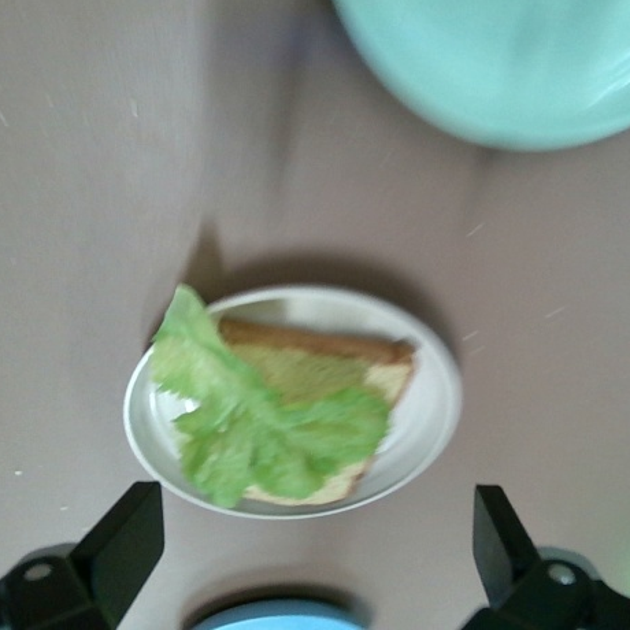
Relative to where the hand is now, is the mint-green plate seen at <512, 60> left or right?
Right.
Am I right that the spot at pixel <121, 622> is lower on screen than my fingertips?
Yes.
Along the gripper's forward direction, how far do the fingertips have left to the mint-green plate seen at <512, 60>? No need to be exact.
8 cm.
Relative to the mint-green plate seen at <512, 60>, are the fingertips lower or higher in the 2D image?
Lower.
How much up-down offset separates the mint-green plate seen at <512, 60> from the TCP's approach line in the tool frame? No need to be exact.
Up: 16 cm.
